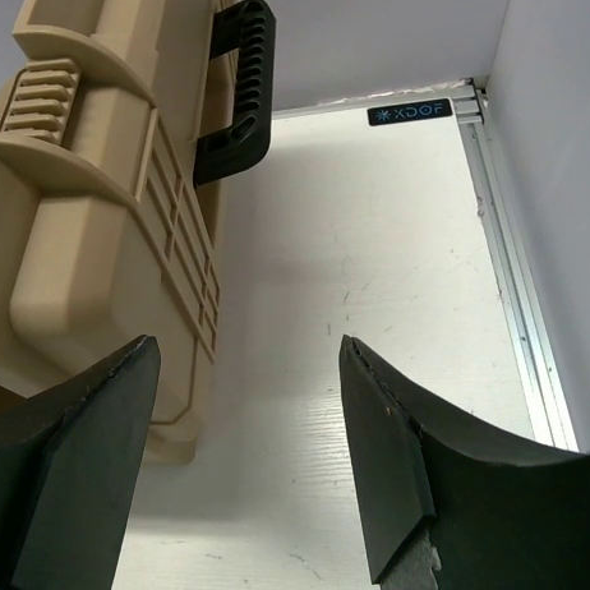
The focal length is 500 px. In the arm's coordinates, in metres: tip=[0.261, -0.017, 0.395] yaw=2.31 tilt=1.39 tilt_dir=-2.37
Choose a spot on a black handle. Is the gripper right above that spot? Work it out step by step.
Black handle: at (234, 148)
Spot straight below the gripper: (333, 494)
Offset right in the image ≈ -0.024 m
Offset up in the image ≈ 0.137 m
Image right, in the arm's axes = (cos(yaw), sin(yaw)) = (cos(2.31), sin(2.31)) = (-0.674, 0.739)
Image up, in the arm's axes = (-sin(yaw), cos(yaw)) = (-0.739, -0.674)
Move = offset right × image right + offset up × image up = -0.024 × (-0.674, 0.739) + 0.137 × (-0.739, -0.674) = (-0.085, -0.110) m
Goal = tip + move = (0.261, -0.017) + (-0.085, -0.110) = (0.176, -0.127) m
Distance to move = √((-0.085)² + (-0.110)²) = 0.139 m
Lined up (within 0.02 m)? 0.139 ≥ 0.02, so no
